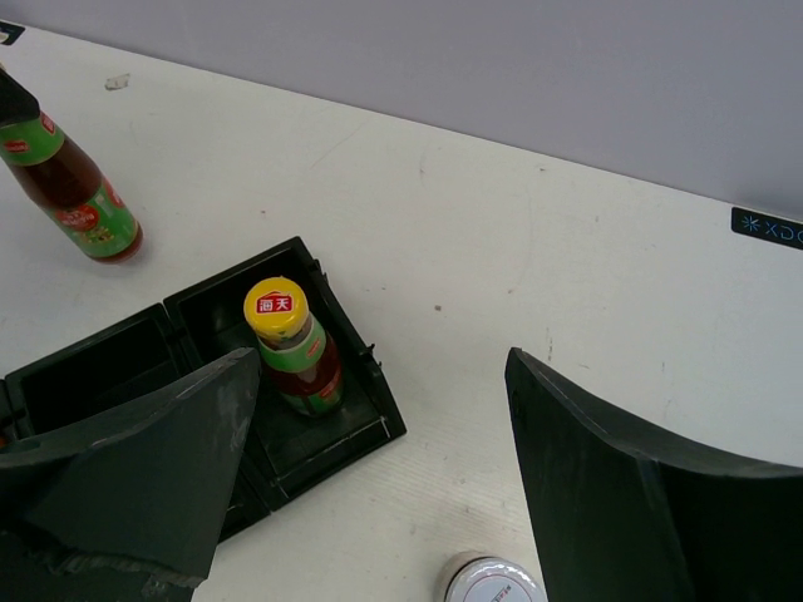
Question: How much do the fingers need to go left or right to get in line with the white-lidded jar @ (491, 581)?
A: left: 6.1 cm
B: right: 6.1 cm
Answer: B: right: 6.1 cm

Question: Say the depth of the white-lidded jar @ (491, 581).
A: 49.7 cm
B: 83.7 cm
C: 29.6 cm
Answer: C: 29.6 cm

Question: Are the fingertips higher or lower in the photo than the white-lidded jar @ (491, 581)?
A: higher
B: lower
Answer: A: higher

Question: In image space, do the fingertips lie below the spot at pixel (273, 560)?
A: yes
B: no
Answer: B: no

